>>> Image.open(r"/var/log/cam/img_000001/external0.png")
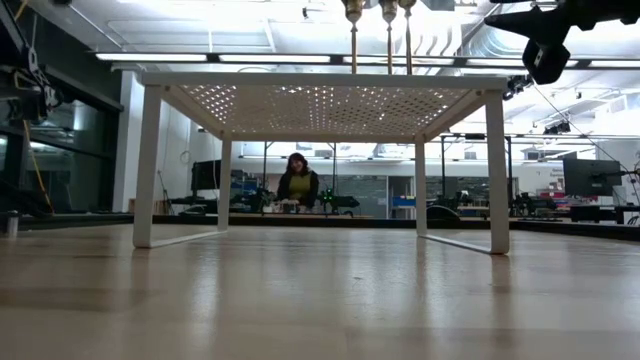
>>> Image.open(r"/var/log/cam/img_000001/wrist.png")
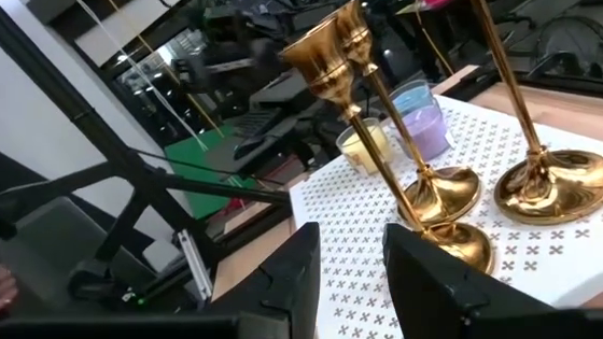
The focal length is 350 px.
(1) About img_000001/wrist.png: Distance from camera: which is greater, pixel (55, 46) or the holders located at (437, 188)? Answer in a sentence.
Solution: The more distant is pixel (55, 46).
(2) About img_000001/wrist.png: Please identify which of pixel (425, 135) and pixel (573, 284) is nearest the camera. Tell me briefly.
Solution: Pixel (573, 284), I think.
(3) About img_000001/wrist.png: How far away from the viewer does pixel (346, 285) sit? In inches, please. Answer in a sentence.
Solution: The depth is 10.0 inches.
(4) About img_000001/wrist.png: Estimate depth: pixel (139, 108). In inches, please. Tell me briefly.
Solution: 147.7 inches.
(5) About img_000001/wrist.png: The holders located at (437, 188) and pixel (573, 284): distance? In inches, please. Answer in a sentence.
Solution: They're about 4.2 inches apart.
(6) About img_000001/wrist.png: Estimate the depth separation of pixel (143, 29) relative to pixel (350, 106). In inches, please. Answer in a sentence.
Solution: Depth difference is 139.6 inches.
